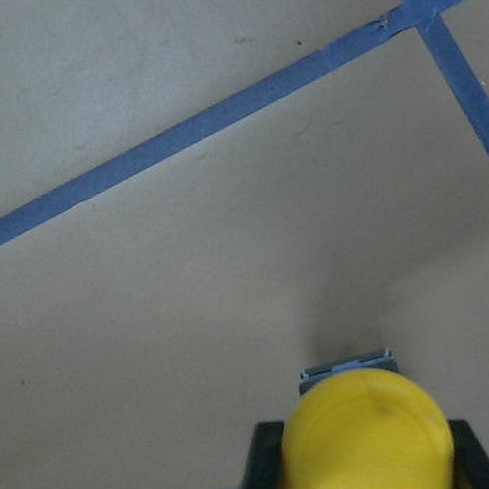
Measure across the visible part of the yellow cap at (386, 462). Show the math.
Real size ≈ 3.8 cm
Edges: (283, 462), (452, 462)
Apparent size = 452 − 283 = 169 px
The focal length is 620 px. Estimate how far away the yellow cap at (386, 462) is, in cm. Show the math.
Depth = focal length × real size / apparent size = 620 × 3.8 / 169 = 13.9 cm
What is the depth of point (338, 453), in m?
0.14
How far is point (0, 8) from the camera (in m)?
0.26
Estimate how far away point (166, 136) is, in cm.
24.1
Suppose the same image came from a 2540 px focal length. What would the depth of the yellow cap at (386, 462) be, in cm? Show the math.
Depth = focal length × real size / apparent size = 2540 × 3.8 / 169 = 57.1 cm
